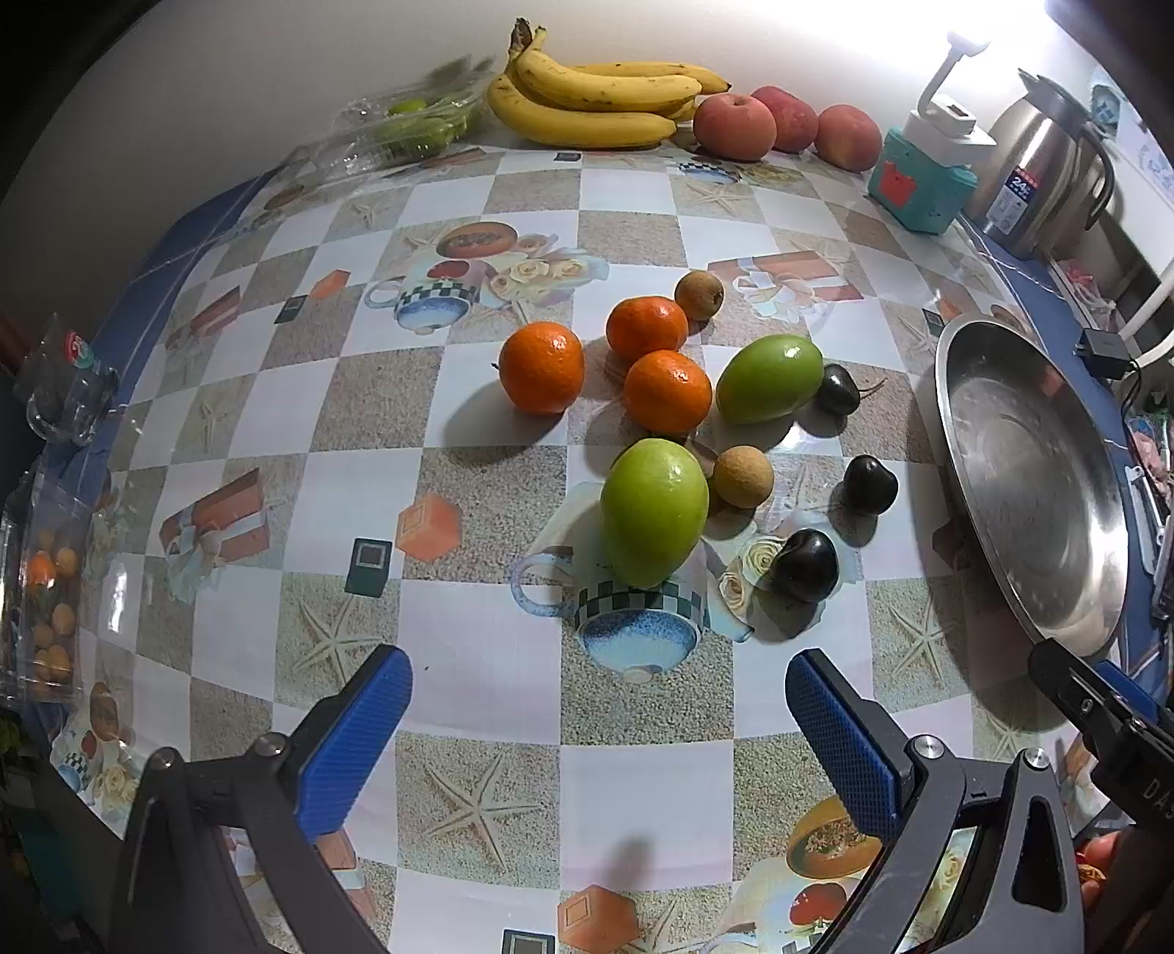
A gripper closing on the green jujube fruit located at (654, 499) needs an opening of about 38 millimetres.
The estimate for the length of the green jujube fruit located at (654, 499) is 53 millimetres.
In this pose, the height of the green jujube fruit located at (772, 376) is 32 millimetres.
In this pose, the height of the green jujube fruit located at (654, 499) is 34 millimetres.
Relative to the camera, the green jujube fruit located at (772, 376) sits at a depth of 176 millimetres.
